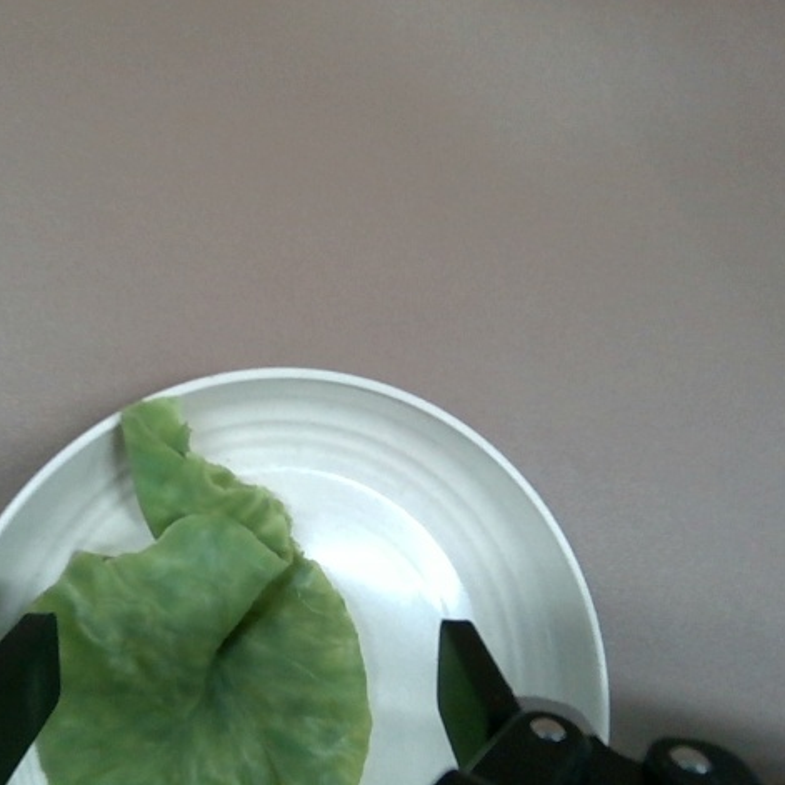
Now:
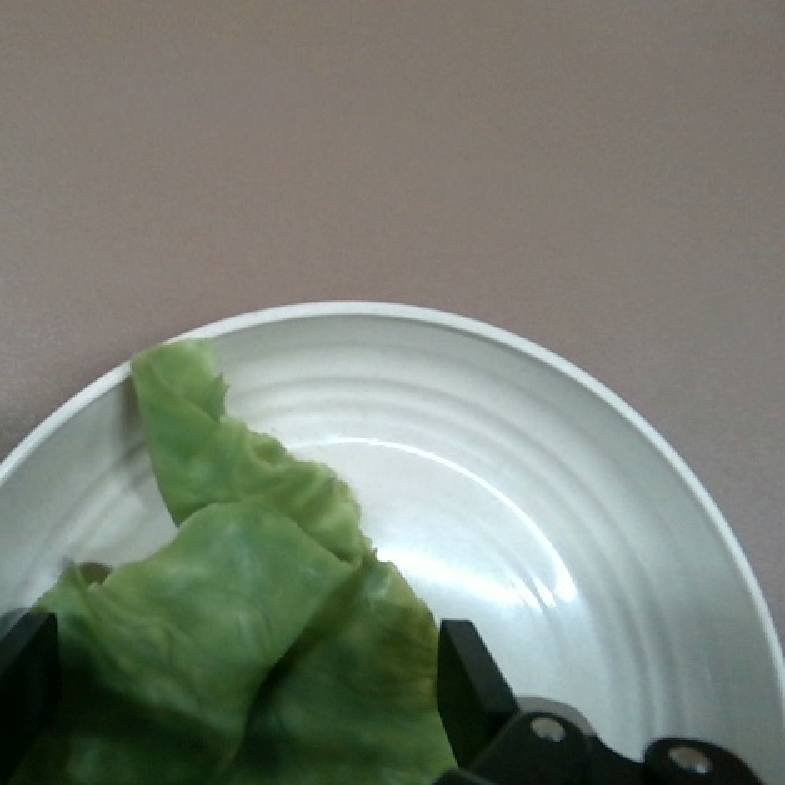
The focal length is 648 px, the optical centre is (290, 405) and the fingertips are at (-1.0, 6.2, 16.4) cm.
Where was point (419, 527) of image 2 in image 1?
[339, 534]
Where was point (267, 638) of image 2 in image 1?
[224, 614]
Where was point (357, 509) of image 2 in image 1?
[288, 521]
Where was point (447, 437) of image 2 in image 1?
[362, 466]
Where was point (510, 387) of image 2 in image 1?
[410, 430]
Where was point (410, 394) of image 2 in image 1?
[333, 434]
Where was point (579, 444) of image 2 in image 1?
[461, 474]
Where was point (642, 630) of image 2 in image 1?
[509, 616]
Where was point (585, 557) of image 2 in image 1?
[467, 560]
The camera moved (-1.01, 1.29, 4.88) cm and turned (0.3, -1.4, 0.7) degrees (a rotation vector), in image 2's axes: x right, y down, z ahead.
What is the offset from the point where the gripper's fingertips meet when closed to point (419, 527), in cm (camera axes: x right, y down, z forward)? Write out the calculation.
Match in image 1: (339, 534)
Lens distortion: small
Without the rotation = (339, 534) rotated by (-0.3, 1.4, -0.7) degrees = (357, 537)
Disparity in x = 357 - 419 = -62 px
Pixels from centre = 357 - 290 = 67 px
Depth = (focal length * move right - pixels from centre * move ahead) / disparity = (648 * (-1.01) - 67 * 4.88) / (-62) = (-654.48 - 326.96) / (-62) = -981.44 / (-62) = 15.8 cm
Right of the camera = (x - centre x) * depth / focal length = (419 - 290) * 15.8 / 648 = 3.1 cm
Down from the camera = (y - centre y) * depth / focal length = (527 - 405) * 15.8 / 648 = 3.0 cm
Offset = (right, down, depth) - fingertips = (3.1, 3.0, 15.8) - (-1.0, 6.2, 16.4) = (4.1, -3.2, -0.6) cm
Between the fingers? no
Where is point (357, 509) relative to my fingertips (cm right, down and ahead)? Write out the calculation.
Match in image 1: (288, 521)
Lens distortion: small
Without the rotation = (288, 521) rotated by (-0.3, 1.4, -0.7) degrees = (305, 524)
Disparity in x = 305 - 357 = -52 px
Pixels from centre = 305 - 290 = 15 px
Depth = (focal length * move right - pixels from centre * move ahead) / disparity = (648 * (-1.01) - 15 * 4.88) / (-52) = (-654.48 - 73.2) / (-52) = -727.68 / (-52) = 14.0 cm
Right of the camera = (x - centre x) * depth / focal length = (357 - 290) * 14.0 / 648 = 1.4 cm
Down from the camera = (y - centre y) * depth / focal length = (509 - 405) * 14.0 / 648 = 2.2 cm
Offset = (right, down, depth) - fingertips = (1.4, 2.2, 14.0) - (-1.0, 6.2, 16.4) = (2.4, -4.0, -2.4) cm
Between the fingers? no
